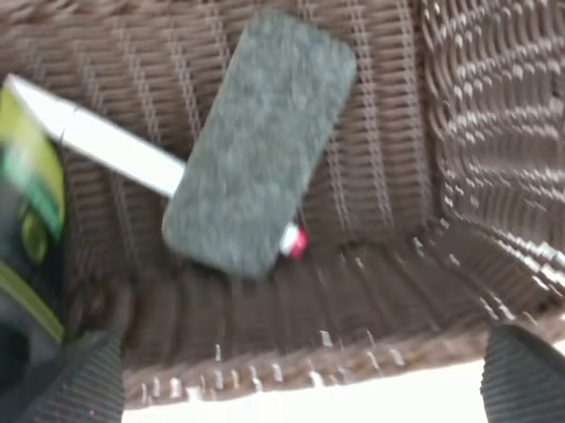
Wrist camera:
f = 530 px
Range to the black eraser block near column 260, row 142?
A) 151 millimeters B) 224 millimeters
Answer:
B
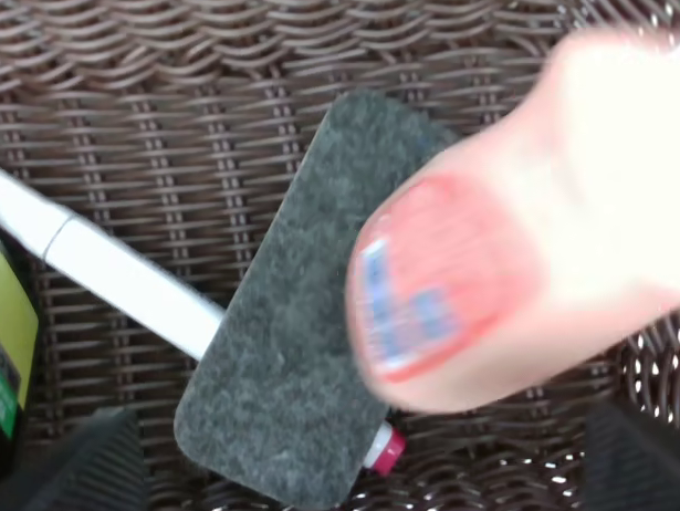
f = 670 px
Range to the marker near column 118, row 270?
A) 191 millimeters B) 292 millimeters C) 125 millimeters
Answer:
A
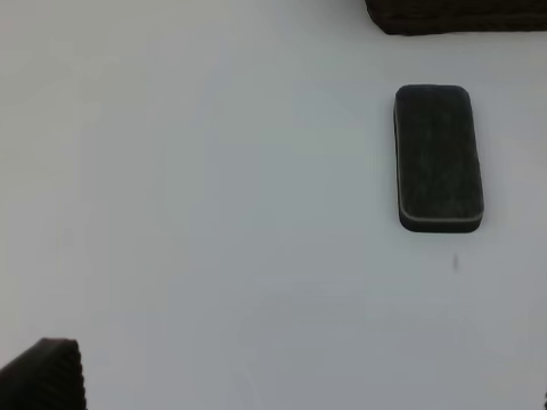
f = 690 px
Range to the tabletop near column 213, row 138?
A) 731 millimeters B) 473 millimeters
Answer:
B
